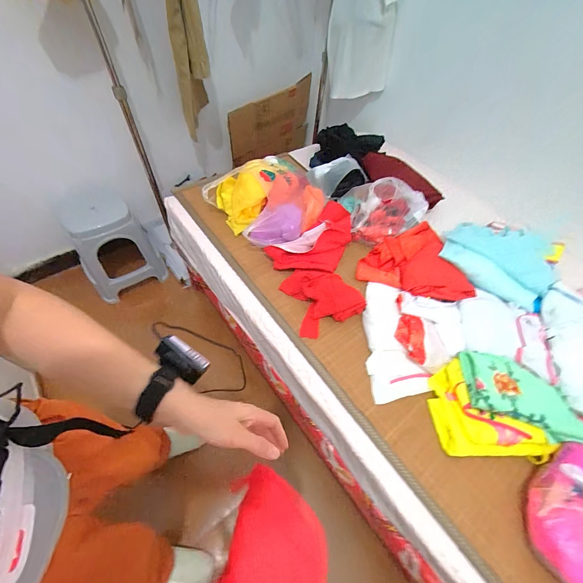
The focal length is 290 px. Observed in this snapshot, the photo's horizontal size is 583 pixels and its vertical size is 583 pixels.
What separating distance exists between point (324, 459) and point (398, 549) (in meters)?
0.278

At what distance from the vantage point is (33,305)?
0.292m

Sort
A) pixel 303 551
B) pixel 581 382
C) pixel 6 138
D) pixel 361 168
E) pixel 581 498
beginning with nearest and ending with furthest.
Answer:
1. pixel 303 551
2. pixel 581 498
3. pixel 581 382
4. pixel 361 168
5. pixel 6 138

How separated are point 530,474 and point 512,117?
179.6 cm

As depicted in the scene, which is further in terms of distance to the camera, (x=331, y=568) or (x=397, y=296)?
(x=331, y=568)

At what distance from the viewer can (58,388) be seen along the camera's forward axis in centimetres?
30.8

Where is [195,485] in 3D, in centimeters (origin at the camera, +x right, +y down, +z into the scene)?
(-36.7, 74.3, 110.2)

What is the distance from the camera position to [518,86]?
146.8cm

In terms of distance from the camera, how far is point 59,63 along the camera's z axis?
1075 mm

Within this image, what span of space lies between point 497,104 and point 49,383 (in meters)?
2.177

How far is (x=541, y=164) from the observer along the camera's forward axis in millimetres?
1674

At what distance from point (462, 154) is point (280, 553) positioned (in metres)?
2.244

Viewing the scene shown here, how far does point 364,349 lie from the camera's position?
0.827 meters

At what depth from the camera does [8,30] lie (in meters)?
0.962

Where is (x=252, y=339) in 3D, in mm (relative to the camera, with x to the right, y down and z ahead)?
(-139, 170, 1018)

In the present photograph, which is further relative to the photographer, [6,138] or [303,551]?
[6,138]

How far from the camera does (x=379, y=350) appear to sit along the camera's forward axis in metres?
0.806

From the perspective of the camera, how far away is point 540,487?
61.7 cm

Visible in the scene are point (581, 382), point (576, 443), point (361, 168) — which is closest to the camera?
point (576, 443)

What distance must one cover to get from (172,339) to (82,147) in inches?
58.24

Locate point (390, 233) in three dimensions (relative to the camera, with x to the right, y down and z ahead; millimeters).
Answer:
(349, -203, 1009)

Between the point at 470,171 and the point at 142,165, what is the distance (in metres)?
2.000

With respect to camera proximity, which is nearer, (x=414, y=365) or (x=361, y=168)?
(x=414, y=365)
